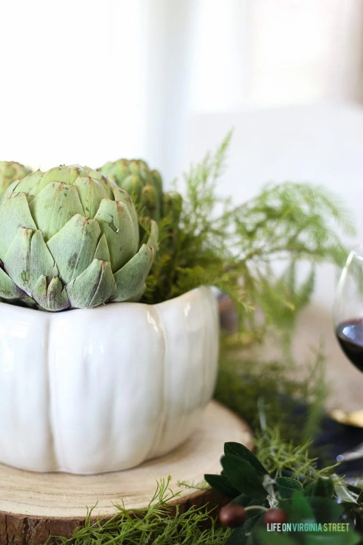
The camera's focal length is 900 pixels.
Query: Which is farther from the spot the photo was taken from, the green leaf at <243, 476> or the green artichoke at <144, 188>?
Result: the green artichoke
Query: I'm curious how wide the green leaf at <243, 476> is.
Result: 16 millimetres
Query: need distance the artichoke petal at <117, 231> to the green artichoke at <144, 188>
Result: 77 millimetres
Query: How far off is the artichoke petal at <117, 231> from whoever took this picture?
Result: 554 millimetres
